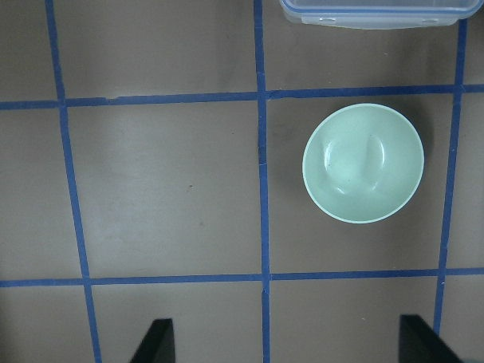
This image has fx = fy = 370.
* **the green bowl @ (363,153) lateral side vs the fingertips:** Right
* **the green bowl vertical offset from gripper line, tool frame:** 75 mm up
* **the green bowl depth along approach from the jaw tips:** 309 mm
